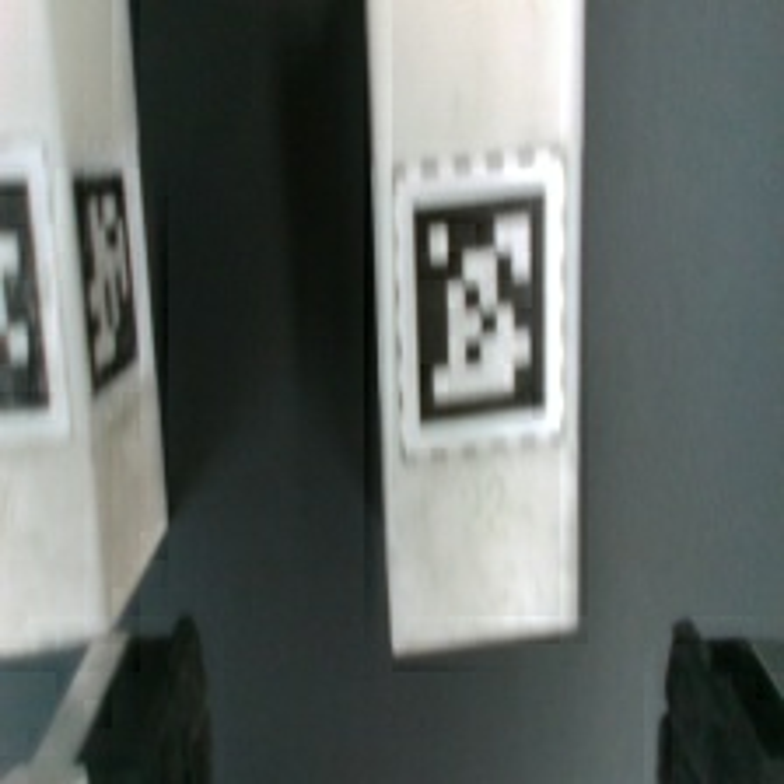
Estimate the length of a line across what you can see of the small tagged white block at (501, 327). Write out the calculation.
True size ≈ 3.0 cm
Edge pixels: (379, 327), (575, 327)
Apparent size = 575 - 379 = 196 px
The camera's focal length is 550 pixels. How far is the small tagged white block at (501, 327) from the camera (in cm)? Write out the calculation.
Depth = focal length × true size / apparent size = 550 × 3.0 / 196 = 8.4 cm
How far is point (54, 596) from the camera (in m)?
0.084
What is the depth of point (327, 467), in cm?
11.7
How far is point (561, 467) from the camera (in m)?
0.089
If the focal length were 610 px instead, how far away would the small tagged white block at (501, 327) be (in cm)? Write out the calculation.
Depth = focal length × true size / apparent size = 610 × 3.0 / 196 = 9.3 cm
